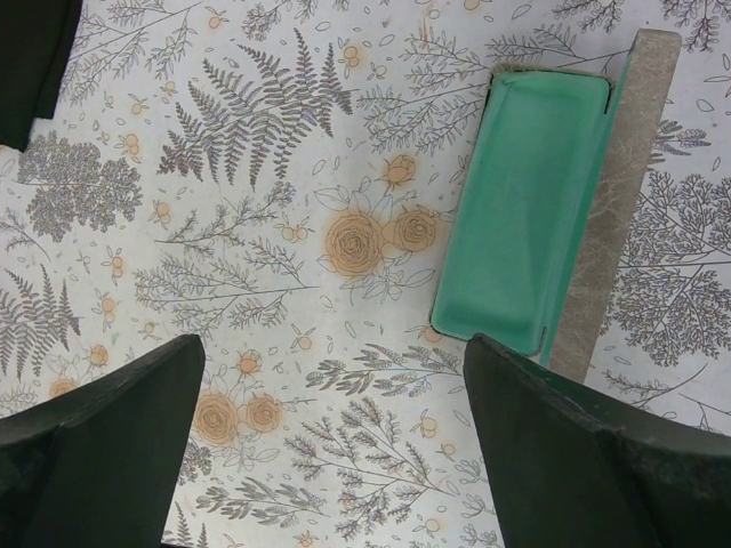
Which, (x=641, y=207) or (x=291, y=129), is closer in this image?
(x=641, y=207)

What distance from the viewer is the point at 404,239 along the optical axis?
321 mm

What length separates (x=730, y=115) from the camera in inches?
10.72

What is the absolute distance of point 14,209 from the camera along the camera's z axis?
1.329 ft

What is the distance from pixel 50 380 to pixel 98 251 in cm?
12.7

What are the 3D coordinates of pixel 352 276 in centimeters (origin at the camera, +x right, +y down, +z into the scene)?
(-0.9, 0.2, 33.2)

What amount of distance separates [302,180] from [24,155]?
0.840ft

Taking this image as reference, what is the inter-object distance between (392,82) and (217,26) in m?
0.14

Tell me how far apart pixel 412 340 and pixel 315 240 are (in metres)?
0.09

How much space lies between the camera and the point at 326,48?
0.33 meters

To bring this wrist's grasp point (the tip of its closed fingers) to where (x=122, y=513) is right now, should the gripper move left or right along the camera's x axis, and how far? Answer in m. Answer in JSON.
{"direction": "left", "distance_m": 0.036}

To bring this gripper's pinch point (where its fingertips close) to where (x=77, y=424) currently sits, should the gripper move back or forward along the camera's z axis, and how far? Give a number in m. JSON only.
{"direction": "back", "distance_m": 0.072}

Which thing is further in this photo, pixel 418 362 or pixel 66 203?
pixel 66 203

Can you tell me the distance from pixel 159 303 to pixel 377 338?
0.17 meters

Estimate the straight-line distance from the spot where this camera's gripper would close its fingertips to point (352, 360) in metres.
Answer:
0.19

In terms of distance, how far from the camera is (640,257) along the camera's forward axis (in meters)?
0.29

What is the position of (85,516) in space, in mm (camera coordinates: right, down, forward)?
(-46, 40, 77)

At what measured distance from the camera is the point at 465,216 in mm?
298

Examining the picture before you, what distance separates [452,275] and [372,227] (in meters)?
0.06

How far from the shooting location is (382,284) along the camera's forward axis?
0.33m

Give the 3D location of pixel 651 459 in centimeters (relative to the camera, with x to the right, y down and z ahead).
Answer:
(3.5, 2.3, 6.2)

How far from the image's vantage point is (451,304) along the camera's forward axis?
305mm

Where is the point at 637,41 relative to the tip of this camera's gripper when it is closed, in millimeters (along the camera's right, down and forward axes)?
(121, -115, 59)

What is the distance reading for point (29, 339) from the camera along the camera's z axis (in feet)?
1.35

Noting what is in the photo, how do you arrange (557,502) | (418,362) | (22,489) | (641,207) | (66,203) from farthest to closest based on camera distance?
(66,203)
(418,362)
(641,207)
(557,502)
(22,489)

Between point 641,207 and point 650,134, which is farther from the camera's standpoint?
point 641,207

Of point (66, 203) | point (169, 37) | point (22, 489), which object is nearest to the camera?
point (22, 489)
